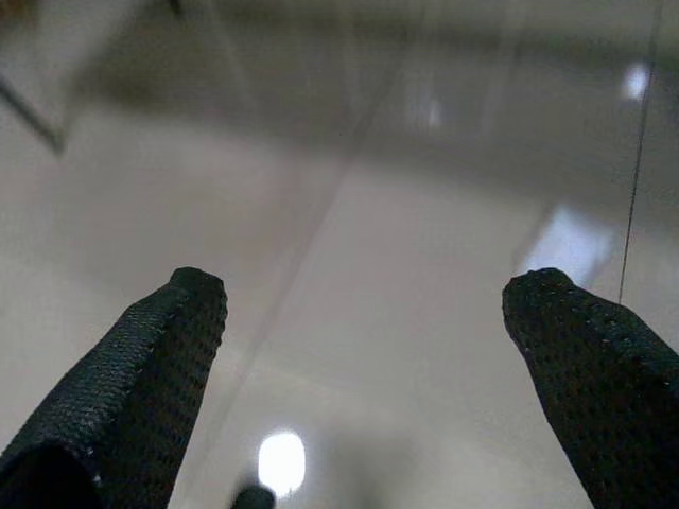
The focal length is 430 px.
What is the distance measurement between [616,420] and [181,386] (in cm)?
7.1

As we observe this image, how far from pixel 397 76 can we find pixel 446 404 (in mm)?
687

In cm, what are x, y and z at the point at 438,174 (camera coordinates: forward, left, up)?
(83.9, -19.3, 14.6)

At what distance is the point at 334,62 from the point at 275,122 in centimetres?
21.4

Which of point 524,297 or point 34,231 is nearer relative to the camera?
point 524,297

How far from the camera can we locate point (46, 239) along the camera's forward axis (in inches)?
34.16

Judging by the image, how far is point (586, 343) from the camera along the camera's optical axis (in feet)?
0.239

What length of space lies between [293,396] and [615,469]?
2.106 feet

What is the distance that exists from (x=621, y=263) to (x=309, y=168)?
1.900 ft

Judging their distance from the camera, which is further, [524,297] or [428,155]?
[428,155]

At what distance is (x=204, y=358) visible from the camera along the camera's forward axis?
0.289ft

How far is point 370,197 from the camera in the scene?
83.1 centimetres

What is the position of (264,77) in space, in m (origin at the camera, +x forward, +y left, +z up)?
(1.002, 0.176, 0.400)

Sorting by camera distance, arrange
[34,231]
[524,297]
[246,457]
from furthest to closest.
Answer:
[34,231]
[246,457]
[524,297]

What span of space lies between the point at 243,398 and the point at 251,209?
1.170 ft

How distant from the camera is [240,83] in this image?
1003 millimetres

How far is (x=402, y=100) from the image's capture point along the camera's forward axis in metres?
0.915

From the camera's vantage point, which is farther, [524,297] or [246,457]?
[246,457]

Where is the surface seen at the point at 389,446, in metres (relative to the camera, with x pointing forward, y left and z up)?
(0.622, -0.073, -0.288)

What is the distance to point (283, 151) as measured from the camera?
35.24 inches

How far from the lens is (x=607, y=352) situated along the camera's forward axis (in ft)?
0.223

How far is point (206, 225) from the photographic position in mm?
838

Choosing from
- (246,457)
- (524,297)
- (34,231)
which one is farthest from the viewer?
(34,231)
